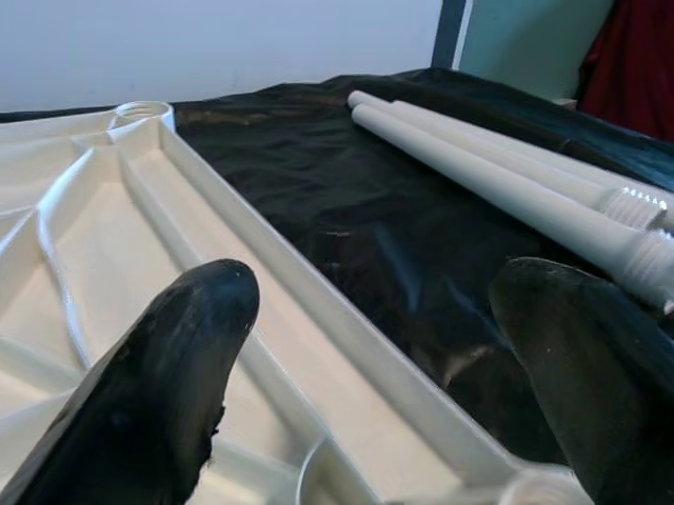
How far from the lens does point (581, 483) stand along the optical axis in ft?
0.238

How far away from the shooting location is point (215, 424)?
83 mm

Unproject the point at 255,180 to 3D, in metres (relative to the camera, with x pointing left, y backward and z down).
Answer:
(0.082, -0.406, -0.067)

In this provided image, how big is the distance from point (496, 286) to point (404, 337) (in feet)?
0.514

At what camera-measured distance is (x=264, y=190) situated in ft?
1.274

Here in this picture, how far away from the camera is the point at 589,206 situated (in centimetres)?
34.4

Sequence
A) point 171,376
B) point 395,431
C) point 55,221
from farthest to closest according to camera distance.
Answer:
point 55,221, point 395,431, point 171,376

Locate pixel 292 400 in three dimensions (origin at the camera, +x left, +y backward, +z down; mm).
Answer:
(23, -194, 68)

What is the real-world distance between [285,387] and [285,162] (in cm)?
29.2

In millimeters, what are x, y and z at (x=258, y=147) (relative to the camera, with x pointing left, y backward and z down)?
(92, -472, -114)

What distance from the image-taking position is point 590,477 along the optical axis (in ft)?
0.231

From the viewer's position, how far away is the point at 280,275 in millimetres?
255

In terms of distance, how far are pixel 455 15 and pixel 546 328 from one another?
3.097 feet

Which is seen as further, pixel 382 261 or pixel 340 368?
pixel 382 261

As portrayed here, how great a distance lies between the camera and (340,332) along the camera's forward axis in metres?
0.221

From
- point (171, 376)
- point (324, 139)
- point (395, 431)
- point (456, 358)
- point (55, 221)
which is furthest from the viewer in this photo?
point (324, 139)

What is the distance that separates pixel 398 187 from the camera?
40.3cm

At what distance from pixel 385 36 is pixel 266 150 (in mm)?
495

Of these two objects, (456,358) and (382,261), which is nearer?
(456,358)

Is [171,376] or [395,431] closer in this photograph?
[171,376]

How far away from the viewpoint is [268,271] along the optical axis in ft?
0.856

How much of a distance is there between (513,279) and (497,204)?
0.967 feet
